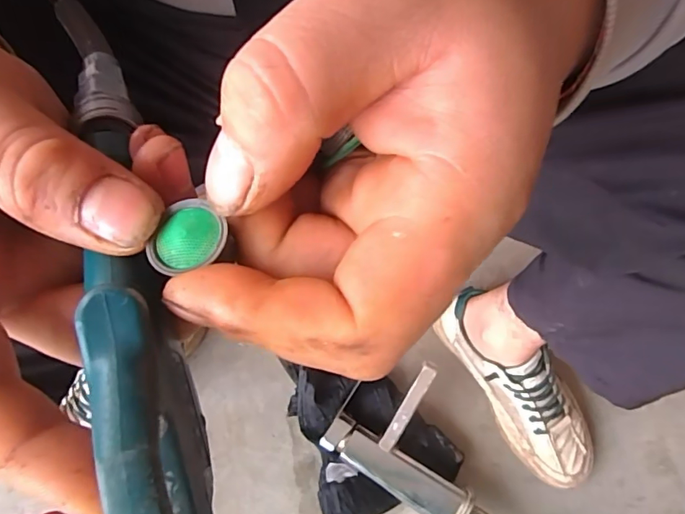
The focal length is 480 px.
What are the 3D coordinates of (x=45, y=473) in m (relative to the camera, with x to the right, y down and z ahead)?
(-0.066, 0.048, 0.099)

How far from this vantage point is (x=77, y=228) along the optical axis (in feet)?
0.363

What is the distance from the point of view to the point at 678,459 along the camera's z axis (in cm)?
62.0

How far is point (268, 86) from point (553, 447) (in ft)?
1.964

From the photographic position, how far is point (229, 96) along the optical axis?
102 millimetres

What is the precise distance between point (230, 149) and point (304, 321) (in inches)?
1.66

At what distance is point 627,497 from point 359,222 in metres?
0.662

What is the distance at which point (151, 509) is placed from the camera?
0.251 ft

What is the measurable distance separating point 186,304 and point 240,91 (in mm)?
46

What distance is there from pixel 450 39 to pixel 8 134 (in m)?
0.099

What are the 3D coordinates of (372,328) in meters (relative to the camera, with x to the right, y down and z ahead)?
(0.006, 0.014, 0.096)

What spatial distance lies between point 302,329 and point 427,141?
0.047 meters

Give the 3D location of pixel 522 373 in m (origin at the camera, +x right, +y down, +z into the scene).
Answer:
(0.201, 0.132, 0.550)

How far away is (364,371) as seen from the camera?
0.326 feet

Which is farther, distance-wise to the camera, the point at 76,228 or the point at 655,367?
the point at 655,367

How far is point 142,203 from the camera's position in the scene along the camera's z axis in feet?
0.374

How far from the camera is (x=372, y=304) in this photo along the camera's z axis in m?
0.097

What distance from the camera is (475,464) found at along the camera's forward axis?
0.579 meters

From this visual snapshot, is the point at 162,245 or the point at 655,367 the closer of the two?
the point at 162,245

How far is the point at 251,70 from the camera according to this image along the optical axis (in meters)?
0.096
